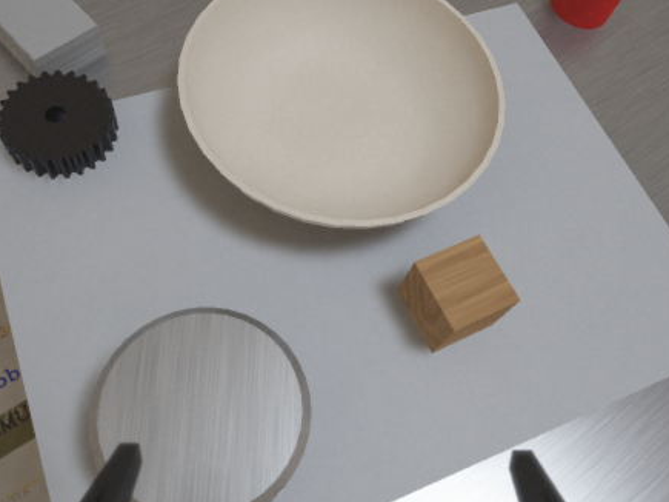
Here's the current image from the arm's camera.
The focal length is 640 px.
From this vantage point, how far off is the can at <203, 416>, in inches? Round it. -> 9 in
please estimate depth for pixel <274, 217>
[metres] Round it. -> 0.32 m
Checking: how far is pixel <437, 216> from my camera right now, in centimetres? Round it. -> 33 cm
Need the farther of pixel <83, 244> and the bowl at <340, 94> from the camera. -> the bowl at <340, 94>
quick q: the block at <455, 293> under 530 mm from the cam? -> yep
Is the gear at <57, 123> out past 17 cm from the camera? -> yep
